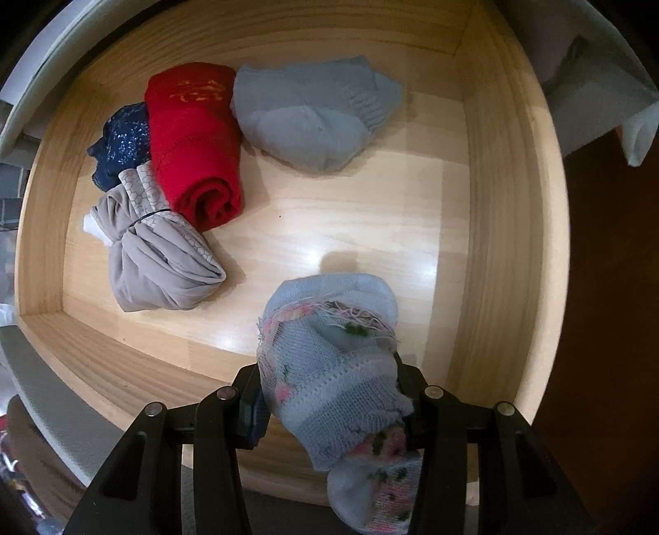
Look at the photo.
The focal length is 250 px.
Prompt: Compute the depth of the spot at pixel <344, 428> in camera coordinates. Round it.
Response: 7 centimetres.

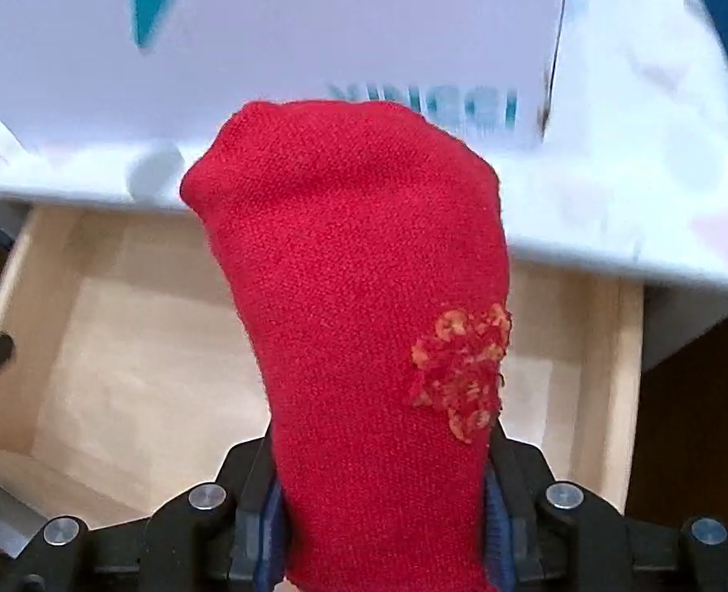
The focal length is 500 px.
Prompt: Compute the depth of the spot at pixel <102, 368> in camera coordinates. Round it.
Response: 35 centimetres.

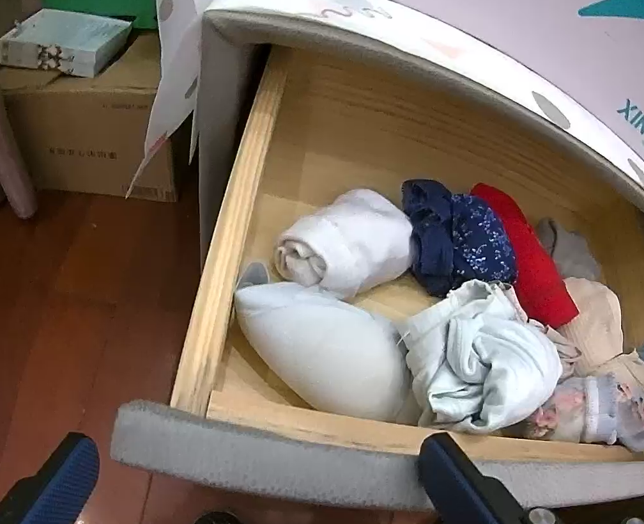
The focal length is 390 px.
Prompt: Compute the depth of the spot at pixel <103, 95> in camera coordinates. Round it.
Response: 42 centimetres.

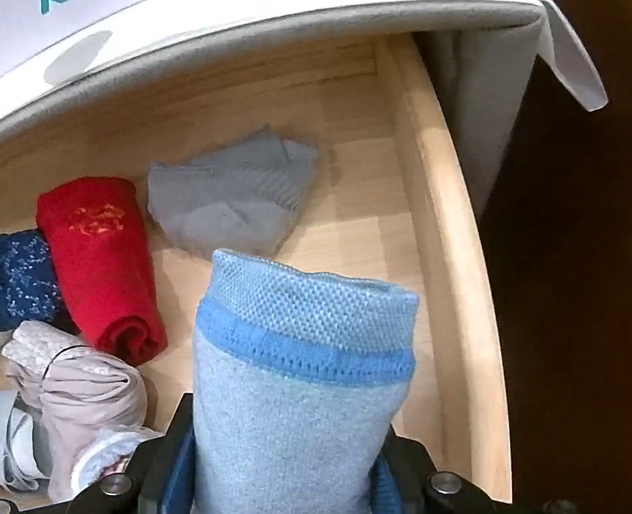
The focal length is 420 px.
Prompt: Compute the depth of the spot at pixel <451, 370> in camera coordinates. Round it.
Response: 16 centimetres.

